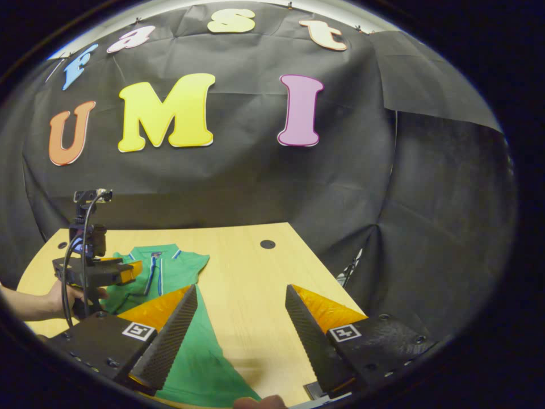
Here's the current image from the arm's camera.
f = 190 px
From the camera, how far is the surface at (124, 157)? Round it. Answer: Around 0.47 metres.
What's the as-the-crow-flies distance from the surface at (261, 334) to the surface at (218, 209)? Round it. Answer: Close to 0.49 metres.
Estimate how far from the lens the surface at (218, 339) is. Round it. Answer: Roughly 0.26 metres from the viewpoint.
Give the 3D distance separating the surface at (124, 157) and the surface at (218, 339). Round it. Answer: They're about 0.68 metres apart.
